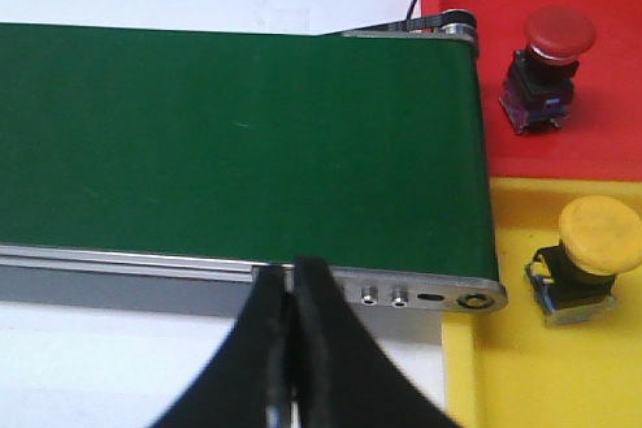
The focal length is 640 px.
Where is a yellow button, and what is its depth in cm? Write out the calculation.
Location: (604, 236)
Endpoints: (601, 195), (607, 274)
Span in pixels = sqrt((607 - 601)^2 + (274 - 195)^2) = 79 px
Actual span ≈ 3.7 cm
Depth = focal length * actual span / span in pixels = 640 * 3.7 / 79 = 30.0 cm
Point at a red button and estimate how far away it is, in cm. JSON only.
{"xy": [560, 34], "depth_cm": 35.8}
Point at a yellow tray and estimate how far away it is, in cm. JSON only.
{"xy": [610, 389], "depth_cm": 31.4}
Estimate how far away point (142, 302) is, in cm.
35.8
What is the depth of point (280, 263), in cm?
29.1
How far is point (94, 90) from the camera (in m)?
0.361
